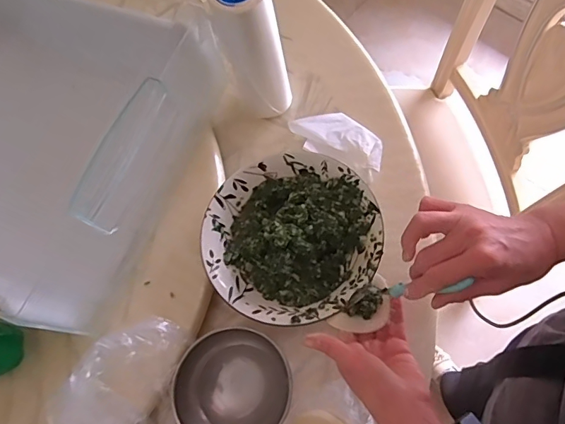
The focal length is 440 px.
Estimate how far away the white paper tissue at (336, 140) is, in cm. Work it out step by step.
Edge pixels: (289, 123), (382, 157)
Real span ≈ 13.6 cm
Span in the image = √((382 - 289)² + (157 - 123)²) = 99 px
Depth = focal length × real span / span in the image = 440 × 13.6 / 99 = 60.4 cm
